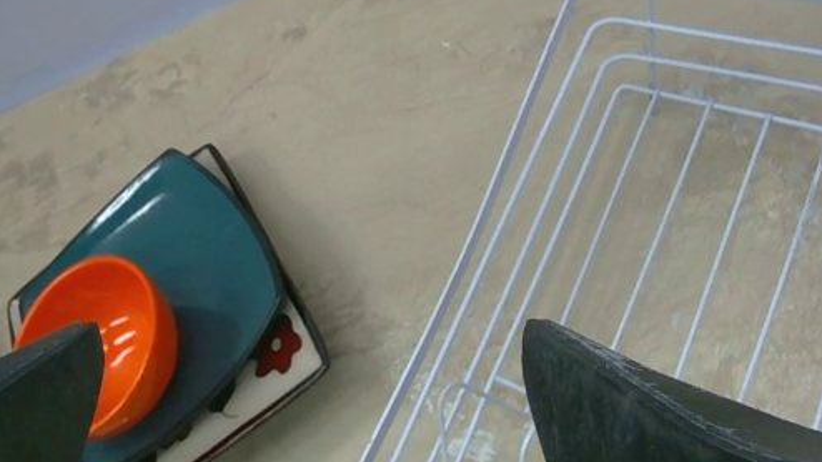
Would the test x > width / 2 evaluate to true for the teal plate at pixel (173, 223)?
no
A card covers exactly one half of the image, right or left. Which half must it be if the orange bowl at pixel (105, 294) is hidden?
left
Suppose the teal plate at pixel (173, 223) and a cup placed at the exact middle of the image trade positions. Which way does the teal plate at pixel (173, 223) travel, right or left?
right
